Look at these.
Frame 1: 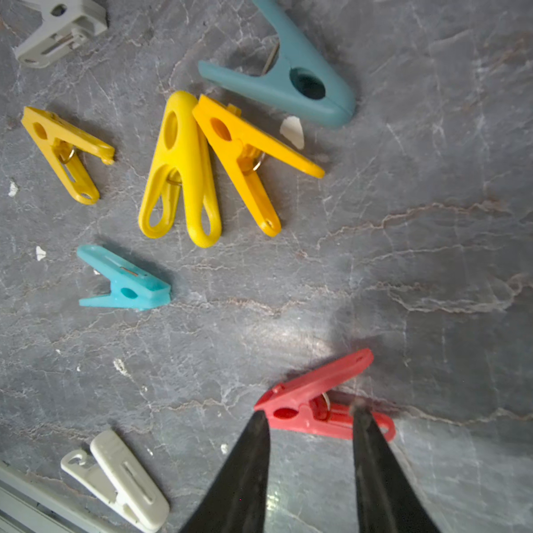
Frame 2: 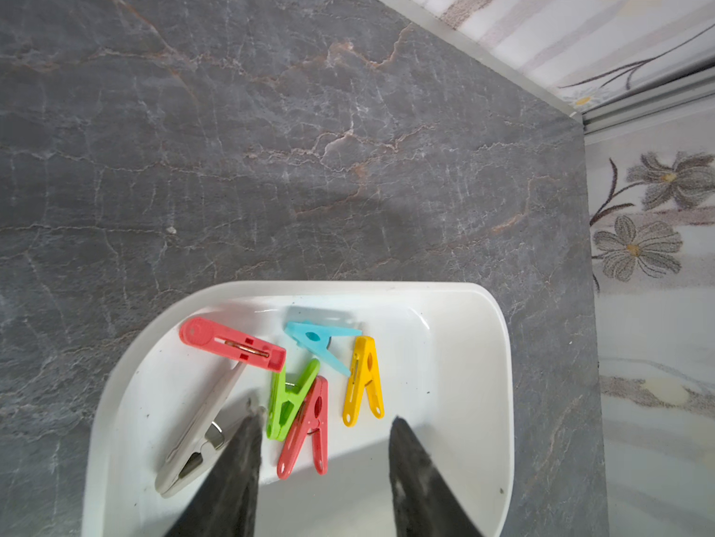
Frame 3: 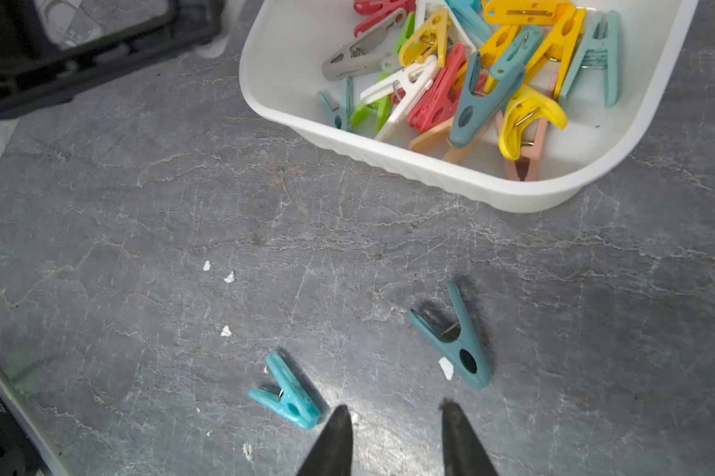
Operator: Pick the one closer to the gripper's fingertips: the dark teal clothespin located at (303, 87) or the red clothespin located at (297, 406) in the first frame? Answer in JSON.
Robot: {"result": "red clothespin"}
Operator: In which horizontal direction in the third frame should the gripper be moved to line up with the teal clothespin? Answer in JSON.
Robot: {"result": "right"}
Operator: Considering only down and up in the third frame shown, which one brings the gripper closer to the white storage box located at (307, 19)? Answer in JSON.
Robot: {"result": "up"}
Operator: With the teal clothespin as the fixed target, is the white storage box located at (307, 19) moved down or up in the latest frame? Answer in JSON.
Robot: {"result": "down"}
